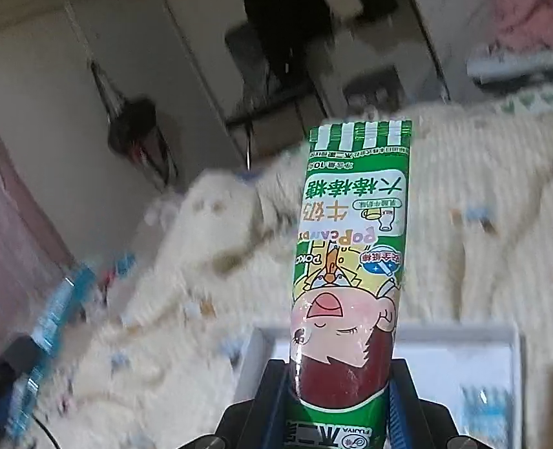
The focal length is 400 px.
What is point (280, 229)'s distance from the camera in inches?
30.90

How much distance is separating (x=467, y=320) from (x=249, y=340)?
22.1cm

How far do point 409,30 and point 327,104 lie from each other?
694 millimetres

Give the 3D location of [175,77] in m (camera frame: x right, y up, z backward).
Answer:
(-0.668, 0.944, -2.394)

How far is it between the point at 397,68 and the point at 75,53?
1.788m

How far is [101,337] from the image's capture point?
65.6 cm

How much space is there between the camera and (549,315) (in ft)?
0.911

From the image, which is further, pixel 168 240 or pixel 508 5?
pixel 508 5

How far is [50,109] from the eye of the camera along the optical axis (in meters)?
1.640

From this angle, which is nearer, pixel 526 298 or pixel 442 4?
pixel 526 298

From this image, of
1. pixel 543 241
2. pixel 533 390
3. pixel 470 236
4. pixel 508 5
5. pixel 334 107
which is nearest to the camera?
pixel 533 390

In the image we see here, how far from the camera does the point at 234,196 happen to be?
81.6 cm

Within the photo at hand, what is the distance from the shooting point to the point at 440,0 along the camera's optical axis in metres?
1.415

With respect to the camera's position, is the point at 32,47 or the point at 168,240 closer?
the point at 168,240

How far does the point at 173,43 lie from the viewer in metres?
2.415

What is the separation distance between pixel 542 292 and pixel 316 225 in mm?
294

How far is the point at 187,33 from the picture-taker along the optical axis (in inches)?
96.86

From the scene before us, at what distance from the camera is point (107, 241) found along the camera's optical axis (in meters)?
1.828

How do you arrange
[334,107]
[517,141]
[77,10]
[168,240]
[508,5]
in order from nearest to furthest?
[517,141], [168,240], [508,5], [77,10], [334,107]

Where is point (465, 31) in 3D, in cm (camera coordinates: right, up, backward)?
(77.8, 86.8, -145.2)

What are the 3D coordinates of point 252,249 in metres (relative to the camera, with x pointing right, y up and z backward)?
(-0.045, -0.046, -0.742)

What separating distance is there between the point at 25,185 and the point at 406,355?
1708 millimetres

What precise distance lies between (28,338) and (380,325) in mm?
173
